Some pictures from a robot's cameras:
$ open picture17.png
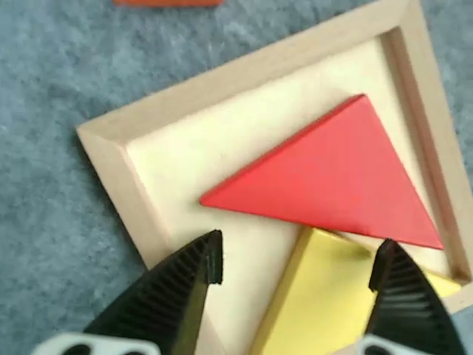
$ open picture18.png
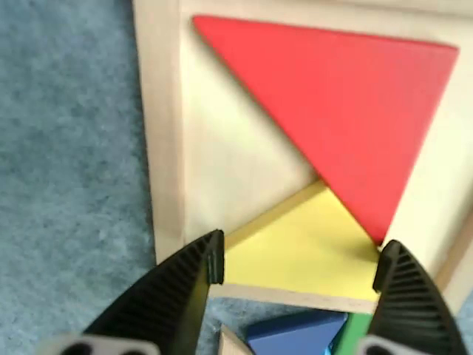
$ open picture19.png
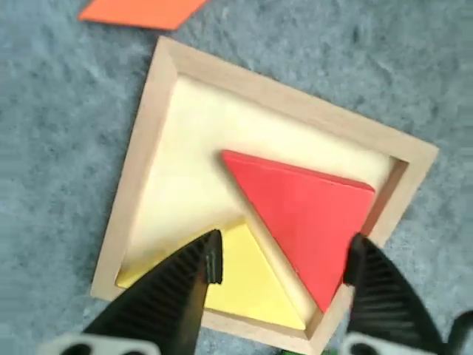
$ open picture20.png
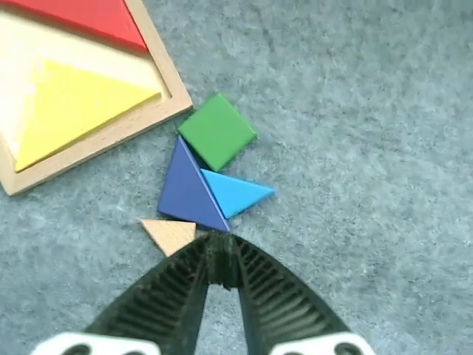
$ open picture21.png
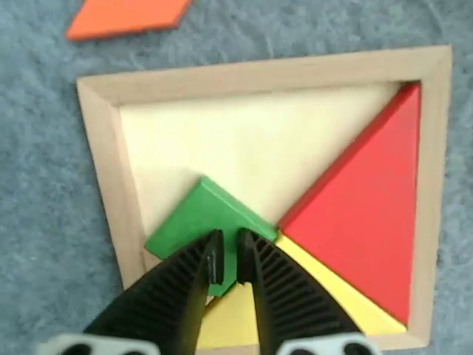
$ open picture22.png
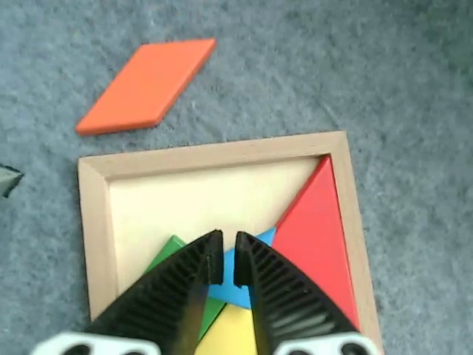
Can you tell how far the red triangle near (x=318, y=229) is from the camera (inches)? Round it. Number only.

6

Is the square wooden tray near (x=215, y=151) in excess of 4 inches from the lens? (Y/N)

Y.

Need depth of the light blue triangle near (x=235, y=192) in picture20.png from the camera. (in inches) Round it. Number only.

8

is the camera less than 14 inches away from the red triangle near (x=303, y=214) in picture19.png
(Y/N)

Y.

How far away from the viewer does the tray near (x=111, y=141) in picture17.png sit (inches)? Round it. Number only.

4

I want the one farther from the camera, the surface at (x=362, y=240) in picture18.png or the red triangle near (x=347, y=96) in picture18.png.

surface at (x=362, y=240) in picture18.png

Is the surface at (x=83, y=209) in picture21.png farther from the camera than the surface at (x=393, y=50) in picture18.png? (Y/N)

Y.

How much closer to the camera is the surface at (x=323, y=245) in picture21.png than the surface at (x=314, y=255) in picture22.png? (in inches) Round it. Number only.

1

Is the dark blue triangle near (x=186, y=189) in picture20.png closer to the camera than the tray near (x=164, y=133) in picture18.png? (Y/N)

N.

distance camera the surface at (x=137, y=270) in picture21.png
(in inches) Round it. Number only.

5

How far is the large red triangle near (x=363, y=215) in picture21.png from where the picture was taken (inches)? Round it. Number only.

5

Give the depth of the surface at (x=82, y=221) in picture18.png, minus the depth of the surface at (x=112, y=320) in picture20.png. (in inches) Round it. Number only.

2

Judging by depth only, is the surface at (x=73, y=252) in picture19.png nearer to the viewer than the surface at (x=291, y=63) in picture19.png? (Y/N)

N.

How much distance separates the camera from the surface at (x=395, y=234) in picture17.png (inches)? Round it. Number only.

5

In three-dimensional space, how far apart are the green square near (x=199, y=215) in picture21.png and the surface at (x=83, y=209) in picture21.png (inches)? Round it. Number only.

2

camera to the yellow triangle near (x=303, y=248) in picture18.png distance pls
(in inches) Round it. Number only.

5

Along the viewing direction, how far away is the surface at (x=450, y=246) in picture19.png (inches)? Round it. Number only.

7

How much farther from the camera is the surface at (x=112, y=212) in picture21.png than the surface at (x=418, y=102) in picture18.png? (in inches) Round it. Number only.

1

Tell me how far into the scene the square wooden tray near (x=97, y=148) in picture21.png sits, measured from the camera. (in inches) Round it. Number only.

4

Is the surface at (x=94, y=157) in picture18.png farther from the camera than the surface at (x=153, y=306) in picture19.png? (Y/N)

Y.

